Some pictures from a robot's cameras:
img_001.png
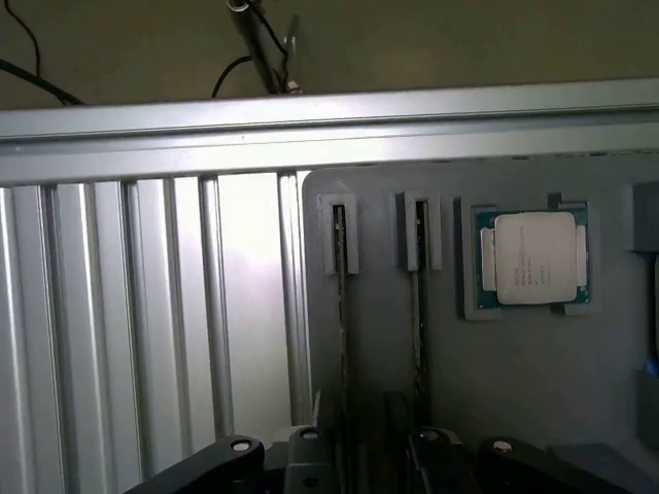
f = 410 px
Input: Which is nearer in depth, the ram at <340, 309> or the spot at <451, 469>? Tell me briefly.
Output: The spot at <451, 469>.
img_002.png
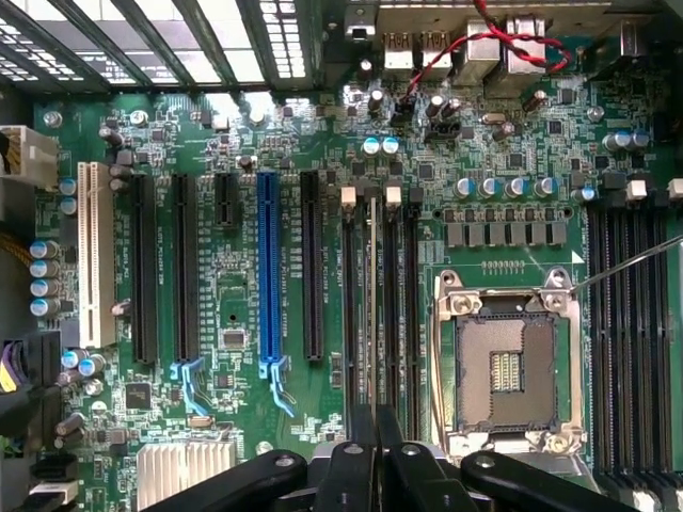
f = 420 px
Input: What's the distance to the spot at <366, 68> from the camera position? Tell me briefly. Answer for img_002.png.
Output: That's 20 cm.
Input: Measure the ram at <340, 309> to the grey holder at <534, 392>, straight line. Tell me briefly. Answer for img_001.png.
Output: About 11 cm.
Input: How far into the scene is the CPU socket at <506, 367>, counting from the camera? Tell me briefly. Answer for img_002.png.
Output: 21 cm or so.
